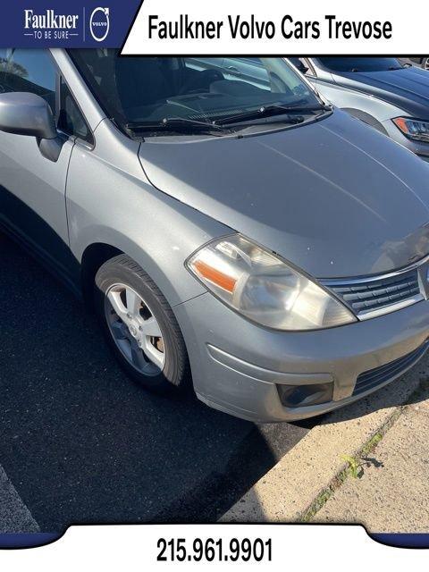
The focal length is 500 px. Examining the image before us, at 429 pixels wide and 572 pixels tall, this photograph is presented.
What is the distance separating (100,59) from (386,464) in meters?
2.36

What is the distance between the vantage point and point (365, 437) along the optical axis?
227cm

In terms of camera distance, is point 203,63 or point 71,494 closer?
point 71,494

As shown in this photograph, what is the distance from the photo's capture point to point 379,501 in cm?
201

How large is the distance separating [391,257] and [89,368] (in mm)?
1583

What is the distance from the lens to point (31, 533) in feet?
6.12

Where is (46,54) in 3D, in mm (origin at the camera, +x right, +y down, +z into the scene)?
(-864, -1185, 2549)

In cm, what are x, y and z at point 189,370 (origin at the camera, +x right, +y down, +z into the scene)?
(-11, 37, 217)

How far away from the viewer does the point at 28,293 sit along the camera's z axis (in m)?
3.13

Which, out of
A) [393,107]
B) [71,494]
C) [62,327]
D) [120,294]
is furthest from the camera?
[393,107]

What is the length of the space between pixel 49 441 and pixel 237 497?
0.86 metres

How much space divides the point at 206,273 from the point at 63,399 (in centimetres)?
106

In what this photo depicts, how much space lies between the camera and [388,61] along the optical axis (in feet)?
16.9

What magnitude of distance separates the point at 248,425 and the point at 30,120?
1.73 metres

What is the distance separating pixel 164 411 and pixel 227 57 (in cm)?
233

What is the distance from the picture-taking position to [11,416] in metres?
2.31

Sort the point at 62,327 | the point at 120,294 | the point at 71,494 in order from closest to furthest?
the point at 71,494 < the point at 120,294 < the point at 62,327

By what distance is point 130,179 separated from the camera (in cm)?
212

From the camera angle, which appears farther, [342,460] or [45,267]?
[45,267]

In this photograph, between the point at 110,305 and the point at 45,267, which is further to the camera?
the point at 45,267

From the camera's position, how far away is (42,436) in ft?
7.29

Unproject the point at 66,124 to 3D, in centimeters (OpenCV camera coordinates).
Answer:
(-72, -79, 243)

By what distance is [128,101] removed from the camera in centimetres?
239
